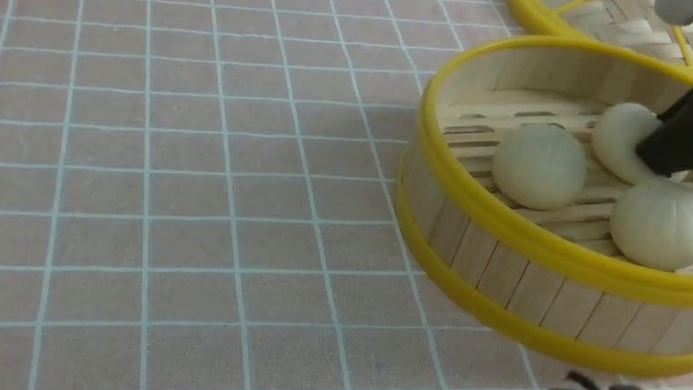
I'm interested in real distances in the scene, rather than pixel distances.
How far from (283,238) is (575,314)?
15.3 cm

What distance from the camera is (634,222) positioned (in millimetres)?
425

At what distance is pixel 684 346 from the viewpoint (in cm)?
40.2

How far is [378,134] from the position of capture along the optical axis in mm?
525

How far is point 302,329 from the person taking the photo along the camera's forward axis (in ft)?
1.287

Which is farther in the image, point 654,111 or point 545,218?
point 654,111

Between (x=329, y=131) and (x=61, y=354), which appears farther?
(x=329, y=131)

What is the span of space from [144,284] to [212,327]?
0.043m

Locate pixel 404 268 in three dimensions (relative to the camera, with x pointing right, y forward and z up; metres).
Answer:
(0.032, 0.439, -0.040)

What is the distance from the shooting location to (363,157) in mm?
504

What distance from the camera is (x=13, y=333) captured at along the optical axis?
35.6 cm

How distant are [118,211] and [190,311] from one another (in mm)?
79

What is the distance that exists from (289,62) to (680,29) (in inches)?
12.11

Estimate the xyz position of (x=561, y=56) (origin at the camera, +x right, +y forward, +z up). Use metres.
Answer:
(0.135, 0.531, 0.087)

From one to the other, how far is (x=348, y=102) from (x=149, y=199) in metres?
0.166

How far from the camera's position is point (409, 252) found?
44.9cm

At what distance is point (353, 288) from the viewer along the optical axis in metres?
0.420

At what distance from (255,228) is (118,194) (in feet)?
0.257

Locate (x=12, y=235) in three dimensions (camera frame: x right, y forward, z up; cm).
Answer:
(-17.1, 40.0, -2.0)

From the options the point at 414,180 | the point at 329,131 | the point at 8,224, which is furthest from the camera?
the point at 329,131

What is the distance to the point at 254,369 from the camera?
36.8 cm

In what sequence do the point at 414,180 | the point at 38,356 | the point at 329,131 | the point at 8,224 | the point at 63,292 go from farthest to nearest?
the point at 329,131, the point at 414,180, the point at 8,224, the point at 63,292, the point at 38,356

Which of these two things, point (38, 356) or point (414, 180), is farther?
point (414, 180)
